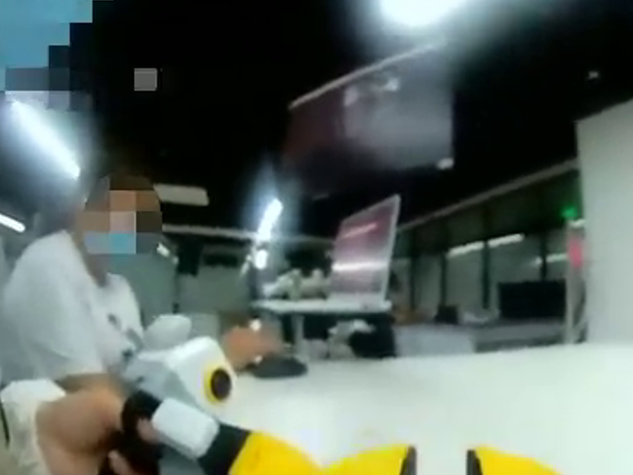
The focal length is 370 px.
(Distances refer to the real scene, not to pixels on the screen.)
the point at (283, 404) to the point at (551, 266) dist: 3.30 m
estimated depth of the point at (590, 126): 2.41 m
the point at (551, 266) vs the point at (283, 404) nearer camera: The point at (283, 404)
